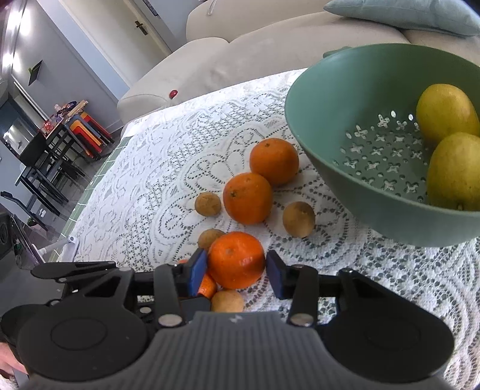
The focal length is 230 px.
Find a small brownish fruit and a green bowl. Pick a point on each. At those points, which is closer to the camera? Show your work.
Small brownish fruit: pixel (299, 214), depth ≈ 16.0 cm
Green bowl: pixel (350, 107), depth ≈ 18.8 cm
Depths: 16.0 < 18.8
Closer: small brownish fruit
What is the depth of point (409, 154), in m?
0.160
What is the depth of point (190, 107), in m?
0.478
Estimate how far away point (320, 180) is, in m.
0.195
